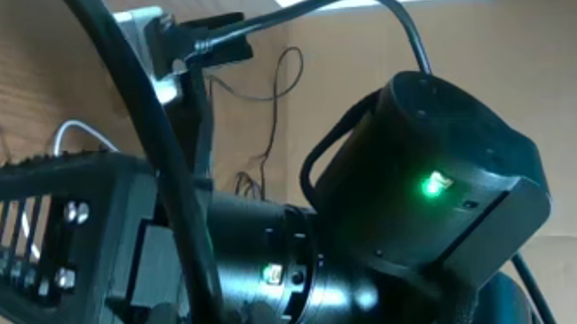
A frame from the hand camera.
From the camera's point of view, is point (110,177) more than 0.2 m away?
No.
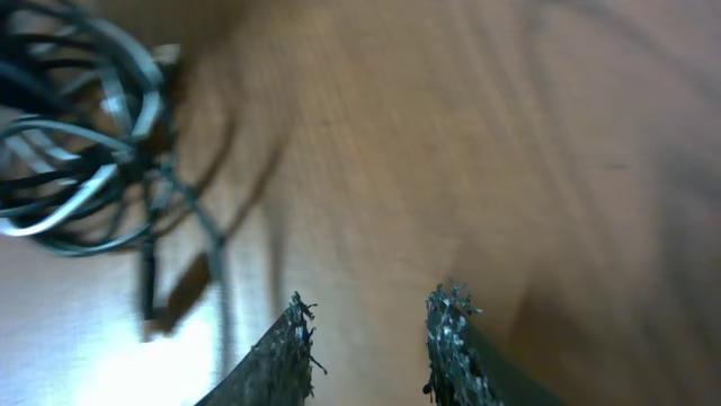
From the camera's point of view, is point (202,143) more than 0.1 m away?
Yes.
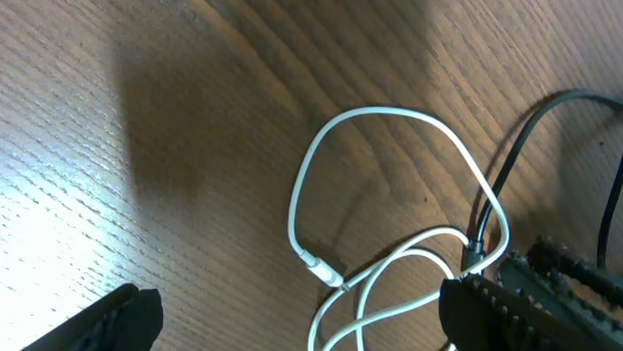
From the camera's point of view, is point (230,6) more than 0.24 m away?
No.
